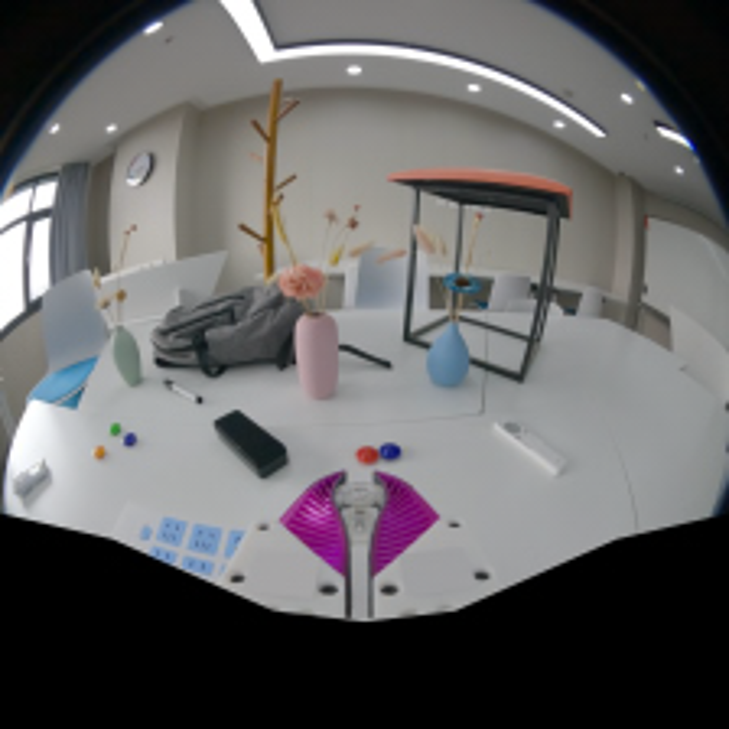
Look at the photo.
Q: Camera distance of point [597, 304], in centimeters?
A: Roughly 229.1 cm.
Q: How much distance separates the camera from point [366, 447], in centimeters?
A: Roughly 39.2 cm.
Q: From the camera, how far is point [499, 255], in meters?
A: Point [499, 255] sits about 2.657 m away.
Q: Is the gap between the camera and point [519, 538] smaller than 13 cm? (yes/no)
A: no
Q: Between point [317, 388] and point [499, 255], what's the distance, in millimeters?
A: About 2896 mm apart.
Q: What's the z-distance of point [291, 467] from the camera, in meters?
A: I'd estimate 0.368 m.
